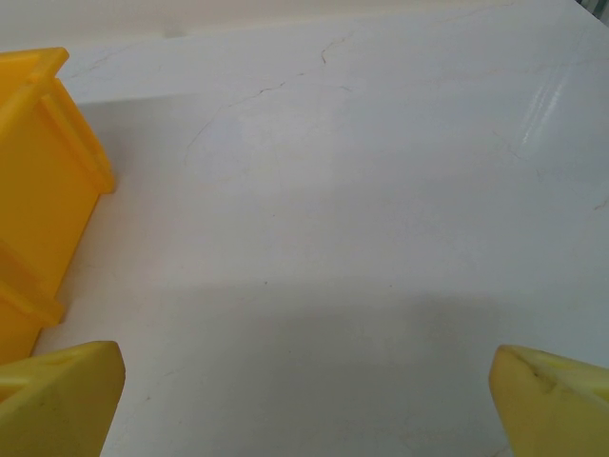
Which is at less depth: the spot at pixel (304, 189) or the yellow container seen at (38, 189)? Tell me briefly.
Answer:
Going with the yellow container seen at (38, 189).
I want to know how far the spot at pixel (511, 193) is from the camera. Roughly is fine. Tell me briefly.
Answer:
Close to 8 inches.
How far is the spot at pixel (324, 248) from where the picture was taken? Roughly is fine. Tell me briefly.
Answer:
I'd estimate 8 inches.
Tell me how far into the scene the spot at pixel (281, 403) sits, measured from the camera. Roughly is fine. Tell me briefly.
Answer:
Around 6 inches.
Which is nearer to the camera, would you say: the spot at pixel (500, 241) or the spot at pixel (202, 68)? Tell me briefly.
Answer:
I'd say the spot at pixel (500, 241).
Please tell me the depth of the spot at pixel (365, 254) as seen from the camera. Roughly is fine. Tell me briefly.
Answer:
It's about 8 inches away.
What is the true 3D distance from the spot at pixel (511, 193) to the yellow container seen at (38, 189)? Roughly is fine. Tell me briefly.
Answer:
About 10 inches, straight-line.
